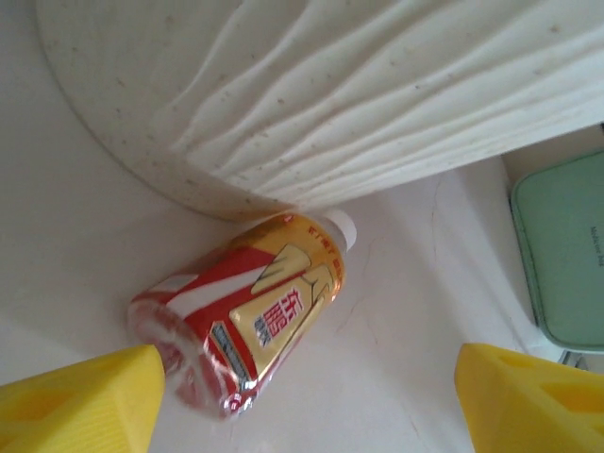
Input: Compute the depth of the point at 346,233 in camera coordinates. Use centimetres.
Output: ~22.3 centimetres
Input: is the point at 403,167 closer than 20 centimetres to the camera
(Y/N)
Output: Y
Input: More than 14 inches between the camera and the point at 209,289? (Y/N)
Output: N
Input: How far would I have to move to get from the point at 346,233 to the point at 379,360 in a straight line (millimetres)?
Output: ~116 millimetres
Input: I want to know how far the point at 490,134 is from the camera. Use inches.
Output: ~4.6 inches
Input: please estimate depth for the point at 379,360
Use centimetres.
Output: ~27.9 centimetres
